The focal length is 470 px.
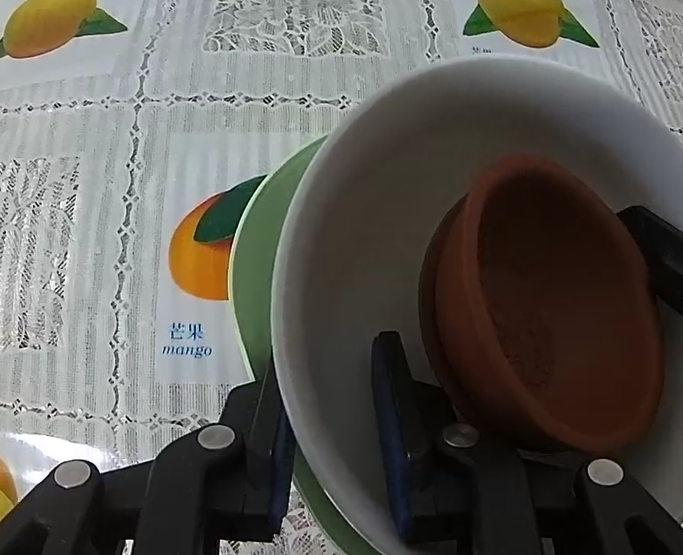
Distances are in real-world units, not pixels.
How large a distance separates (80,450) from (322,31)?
193 mm

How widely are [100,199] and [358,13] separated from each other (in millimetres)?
140

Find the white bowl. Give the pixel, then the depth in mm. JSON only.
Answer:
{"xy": [343, 246], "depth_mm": 98}

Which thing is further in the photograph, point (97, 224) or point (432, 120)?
point (97, 224)

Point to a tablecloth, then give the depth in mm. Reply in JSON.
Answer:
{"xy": [74, 169], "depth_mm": 160}

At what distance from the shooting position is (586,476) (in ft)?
0.217

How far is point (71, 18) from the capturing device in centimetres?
18.0

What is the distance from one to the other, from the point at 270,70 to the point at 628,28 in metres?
0.214

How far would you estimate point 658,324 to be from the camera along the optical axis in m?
0.106

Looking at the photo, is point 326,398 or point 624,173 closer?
point 326,398

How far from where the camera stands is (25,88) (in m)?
0.167

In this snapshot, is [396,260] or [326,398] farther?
[396,260]

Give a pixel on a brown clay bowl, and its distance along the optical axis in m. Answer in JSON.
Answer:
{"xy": [555, 307], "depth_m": 0.118}

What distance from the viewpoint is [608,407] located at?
0.336 ft

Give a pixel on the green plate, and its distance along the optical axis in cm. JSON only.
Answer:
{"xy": [255, 246], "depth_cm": 11.3}

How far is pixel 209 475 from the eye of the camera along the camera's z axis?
0.070 metres

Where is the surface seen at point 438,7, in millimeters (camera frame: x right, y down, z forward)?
(48, -129, 198)

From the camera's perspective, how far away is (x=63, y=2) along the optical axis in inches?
7.17

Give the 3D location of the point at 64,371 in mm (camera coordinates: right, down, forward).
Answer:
(-95, 35, 142)

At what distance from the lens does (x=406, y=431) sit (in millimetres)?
78

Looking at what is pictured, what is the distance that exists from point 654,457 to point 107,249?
0.609 ft
